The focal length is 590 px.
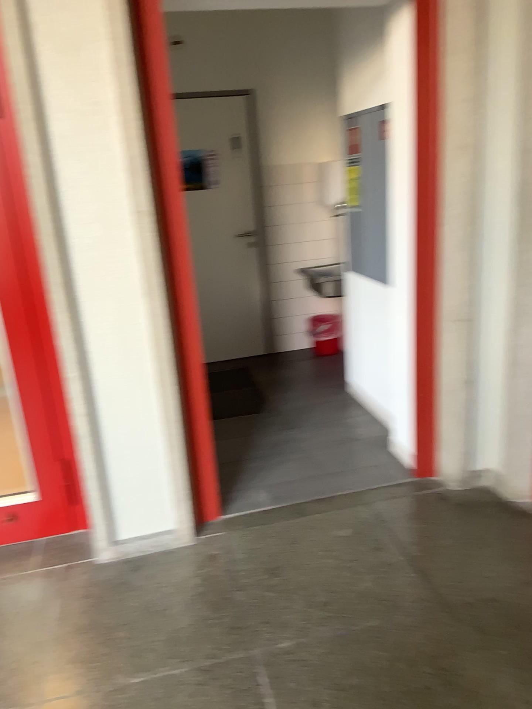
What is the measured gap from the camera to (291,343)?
16.3 ft

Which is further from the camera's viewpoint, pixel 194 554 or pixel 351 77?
pixel 351 77

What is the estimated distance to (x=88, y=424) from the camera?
7.50 ft

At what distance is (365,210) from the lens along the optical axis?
3467mm

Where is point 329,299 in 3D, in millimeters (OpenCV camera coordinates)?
(520, -442, 4871)

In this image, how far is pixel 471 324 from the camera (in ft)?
8.34

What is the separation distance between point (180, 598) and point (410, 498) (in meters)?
1.13

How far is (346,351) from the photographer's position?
4.14m

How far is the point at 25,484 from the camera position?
8.32 ft

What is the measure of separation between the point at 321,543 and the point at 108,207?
1.56 metres

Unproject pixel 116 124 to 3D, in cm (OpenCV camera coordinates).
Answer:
(-52, -78, 202)

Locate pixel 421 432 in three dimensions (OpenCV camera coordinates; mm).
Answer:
(734, 379, 2797)

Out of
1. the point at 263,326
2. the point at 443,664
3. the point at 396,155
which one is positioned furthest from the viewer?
the point at 263,326

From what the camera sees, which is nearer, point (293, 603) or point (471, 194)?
point (293, 603)

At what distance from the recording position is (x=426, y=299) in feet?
8.54

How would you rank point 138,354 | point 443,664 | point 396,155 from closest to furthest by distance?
point 443,664
point 138,354
point 396,155

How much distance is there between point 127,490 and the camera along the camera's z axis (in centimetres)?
242

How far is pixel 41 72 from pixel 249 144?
2715mm

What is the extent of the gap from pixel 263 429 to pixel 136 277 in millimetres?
1604

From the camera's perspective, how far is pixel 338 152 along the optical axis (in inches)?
177

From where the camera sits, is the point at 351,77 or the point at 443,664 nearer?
the point at 443,664

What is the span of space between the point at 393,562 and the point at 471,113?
1.77 m

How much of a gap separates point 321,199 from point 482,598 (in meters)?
3.36
